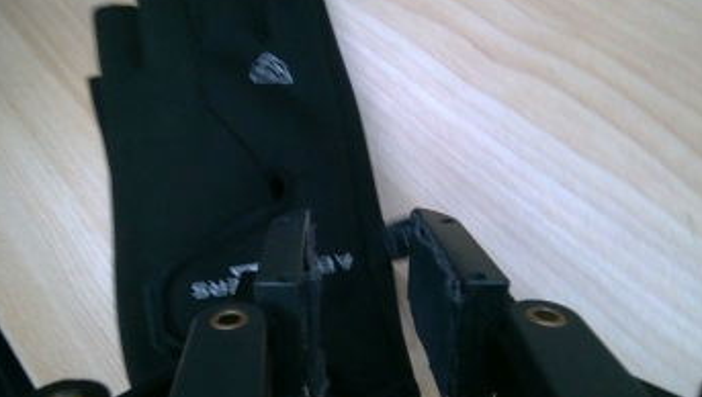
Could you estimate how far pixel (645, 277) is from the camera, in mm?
163
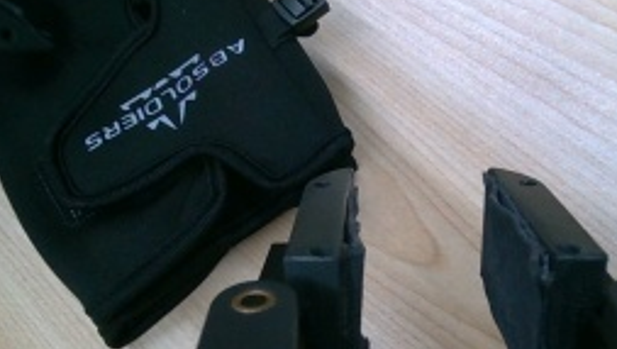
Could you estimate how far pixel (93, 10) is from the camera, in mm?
176
